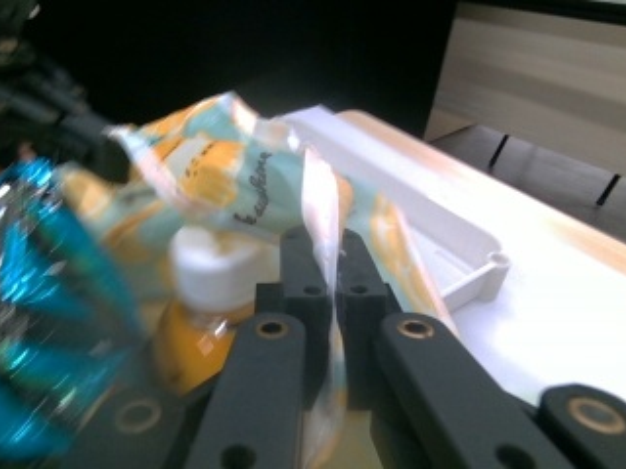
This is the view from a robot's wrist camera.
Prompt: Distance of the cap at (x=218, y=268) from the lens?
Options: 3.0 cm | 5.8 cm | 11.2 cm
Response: 11.2 cm

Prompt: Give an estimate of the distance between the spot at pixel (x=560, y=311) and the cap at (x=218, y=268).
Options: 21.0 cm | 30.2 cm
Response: 30.2 cm

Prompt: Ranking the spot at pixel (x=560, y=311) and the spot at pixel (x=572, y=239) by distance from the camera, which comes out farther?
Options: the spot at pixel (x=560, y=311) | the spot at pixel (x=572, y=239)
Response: the spot at pixel (x=572, y=239)

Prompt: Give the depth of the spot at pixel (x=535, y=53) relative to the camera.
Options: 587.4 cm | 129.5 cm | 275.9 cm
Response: 129.5 cm

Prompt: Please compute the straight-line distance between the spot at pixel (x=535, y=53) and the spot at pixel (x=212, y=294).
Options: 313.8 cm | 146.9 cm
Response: 146.9 cm

